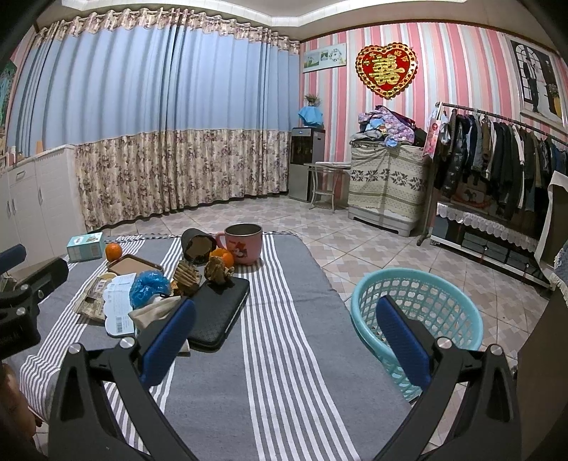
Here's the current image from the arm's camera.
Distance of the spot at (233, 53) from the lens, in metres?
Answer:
2.029 metres
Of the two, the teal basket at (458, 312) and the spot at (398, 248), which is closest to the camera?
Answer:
the teal basket at (458, 312)
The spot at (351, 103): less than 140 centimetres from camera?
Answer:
no
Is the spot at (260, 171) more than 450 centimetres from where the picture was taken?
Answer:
no
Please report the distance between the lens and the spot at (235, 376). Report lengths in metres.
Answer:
0.202 metres
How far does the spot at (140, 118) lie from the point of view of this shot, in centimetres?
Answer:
167.6 centimetres
